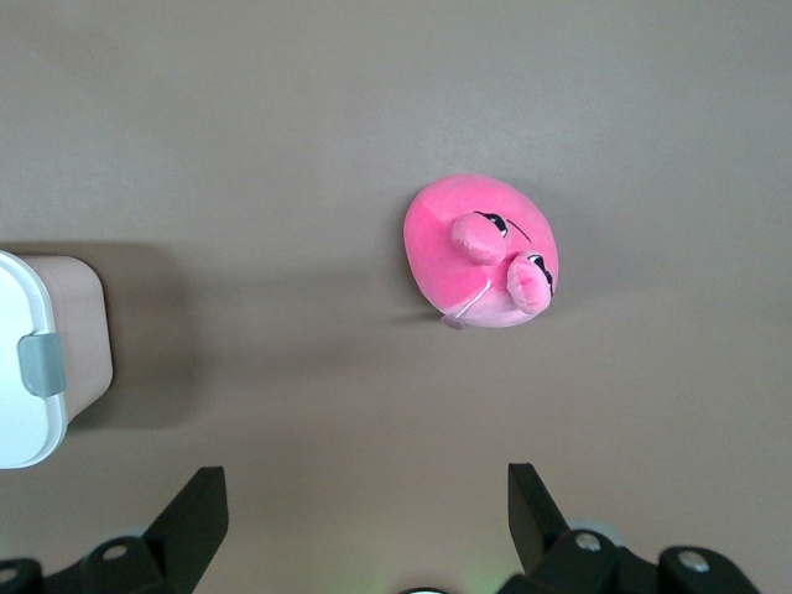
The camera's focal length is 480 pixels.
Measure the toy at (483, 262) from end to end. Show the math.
Real span ≈ 16.9 cm
Endpoints: (462, 174), (500, 327)
Span in the image = √((500 - 462)² + (327 - 174)²) = 158 px
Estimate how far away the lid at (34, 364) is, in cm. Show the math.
Real span ≈ 20.5 cm
Endpoints: (34, 271), (34, 463)
Span in the image = 463 - 271 = 192 px
Depth = focal length × real span / span in the image = 480 × 20.5 / 192 = 51.2 cm
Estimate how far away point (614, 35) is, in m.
0.55
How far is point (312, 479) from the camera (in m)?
0.67
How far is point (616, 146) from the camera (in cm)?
57.2
